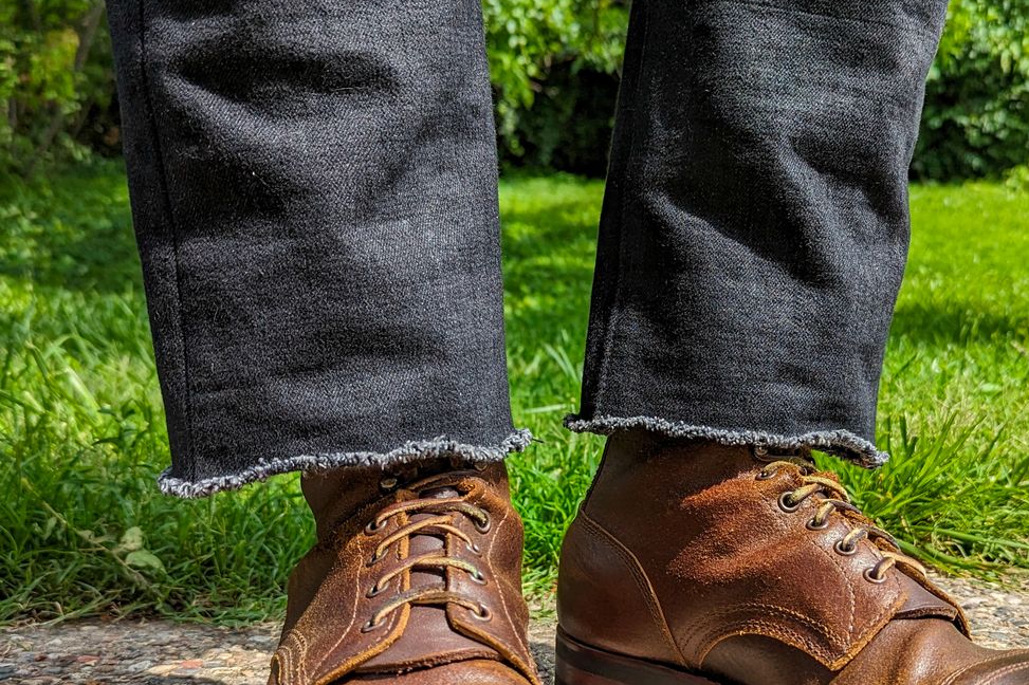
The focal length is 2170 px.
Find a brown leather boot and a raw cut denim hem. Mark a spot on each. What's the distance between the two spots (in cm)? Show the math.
Brown leather boot: pixel (863, 666), depth ≈ 79.9 cm
Raw cut denim hem: pixel (347, 462), depth ≈ 76.7 cm
Difference across the image ≈ 20.1 cm
Depth difference = 79.9 - 76.7 = 3.2 cm
Distance = √(difference across the image² + depth difference²) = √(20.1² + 3.2²) = 20.4 cm
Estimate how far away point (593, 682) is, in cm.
88.9
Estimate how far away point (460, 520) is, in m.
0.80
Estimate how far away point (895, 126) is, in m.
0.83
